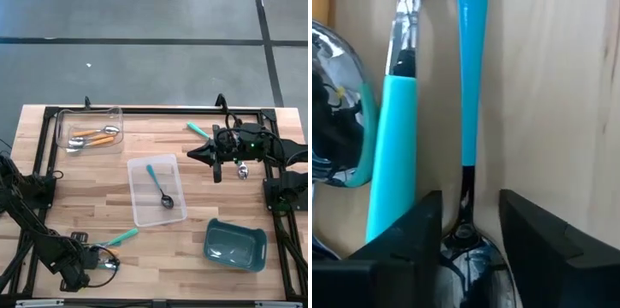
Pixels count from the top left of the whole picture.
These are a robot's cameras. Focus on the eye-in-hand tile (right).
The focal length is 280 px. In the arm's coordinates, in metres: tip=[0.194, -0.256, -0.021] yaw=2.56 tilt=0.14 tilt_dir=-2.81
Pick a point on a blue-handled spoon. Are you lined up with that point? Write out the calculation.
Blue-handled spoon: at (469, 99)
Going straight down, the gripper lands at: (472, 203)
Error right in the picture ~ -0.003 m
Error up in the picture ~ 0.040 m
Picture right, in the arm's axes = (cos(yaw), sin(yaw)) = (cos(2.56), sin(2.56)) = (-0.836, 0.549)
Picture up, in the arm's axes = (-sin(yaw), cos(yaw)) = (-0.549, -0.836)
Move = error right * picture right + error up * picture up = -0.003 * (-0.836, 0.549) + 0.040 * (-0.549, -0.836) = (-0.019, -0.035) m
New position = tip + move = (0.194, -0.256) + (-0.019, -0.035) = (0.175, -0.291) m
Length of the move = sqrt((-0.019)**2 + (-0.035)**2) = 0.040 m
Lined up (within 0.02 m)? 0.040 >= 0.02, so no
